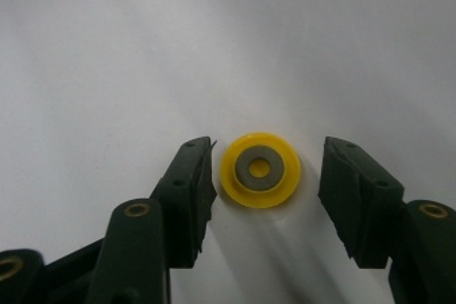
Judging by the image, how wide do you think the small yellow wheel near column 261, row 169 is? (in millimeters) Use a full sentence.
Measured across, the small yellow wheel near column 261, row 169 comes to 30 mm.

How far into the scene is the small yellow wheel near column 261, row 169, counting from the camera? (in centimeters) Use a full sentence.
From the viewpoint of this photo, the small yellow wheel near column 261, row 169 is 11.4 cm away.

